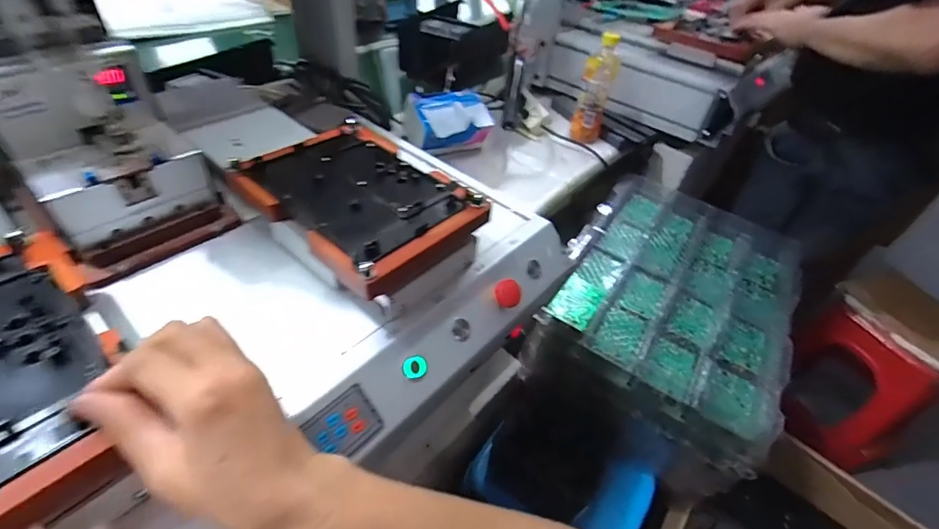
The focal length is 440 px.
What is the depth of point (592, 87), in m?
0.876
